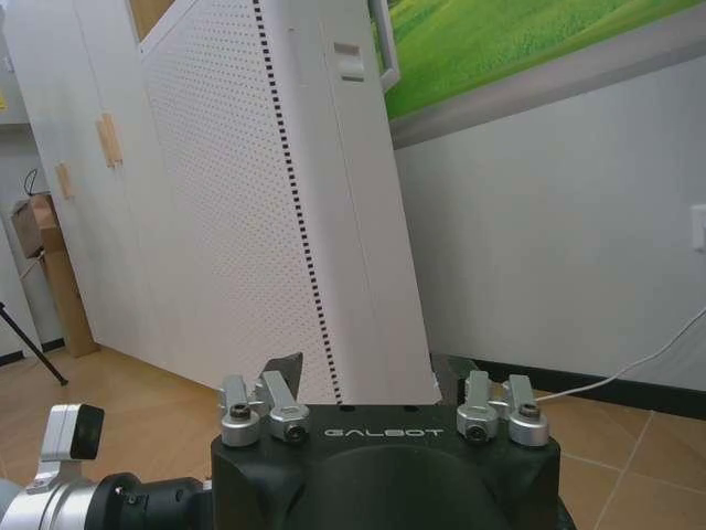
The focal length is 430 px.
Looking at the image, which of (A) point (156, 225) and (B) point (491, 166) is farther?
(A) point (156, 225)

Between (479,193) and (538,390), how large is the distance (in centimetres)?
52.1

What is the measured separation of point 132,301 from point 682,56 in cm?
181.0

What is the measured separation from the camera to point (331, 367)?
843 mm

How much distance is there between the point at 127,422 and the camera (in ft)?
4.68

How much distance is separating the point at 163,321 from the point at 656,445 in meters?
1.44

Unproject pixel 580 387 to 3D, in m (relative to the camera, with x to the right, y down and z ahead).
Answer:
(0.549, 0.276, 1.015)

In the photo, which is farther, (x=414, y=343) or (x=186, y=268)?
(x=186, y=268)

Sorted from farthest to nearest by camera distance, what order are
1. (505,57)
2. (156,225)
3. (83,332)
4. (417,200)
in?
(83,332)
(156,225)
(417,200)
(505,57)

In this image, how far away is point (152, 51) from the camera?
1.06 metres

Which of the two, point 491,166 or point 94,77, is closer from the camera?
point 491,166

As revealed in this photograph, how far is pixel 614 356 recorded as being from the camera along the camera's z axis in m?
0.96

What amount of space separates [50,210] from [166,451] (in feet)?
5.82

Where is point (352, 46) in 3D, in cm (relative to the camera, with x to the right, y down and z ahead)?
(0.8, -45.4, 87.1)

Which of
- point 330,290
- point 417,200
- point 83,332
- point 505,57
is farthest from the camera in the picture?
point 83,332

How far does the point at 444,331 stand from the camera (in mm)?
1289

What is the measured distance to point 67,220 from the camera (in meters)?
2.13

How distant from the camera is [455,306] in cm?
123.6

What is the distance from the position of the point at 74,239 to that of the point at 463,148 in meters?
1.97

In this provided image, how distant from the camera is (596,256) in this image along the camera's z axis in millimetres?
933

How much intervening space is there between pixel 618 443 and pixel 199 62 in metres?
1.17

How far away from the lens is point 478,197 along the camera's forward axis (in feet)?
3.61

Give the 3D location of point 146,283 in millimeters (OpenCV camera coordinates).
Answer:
(-732, 47, 1557)
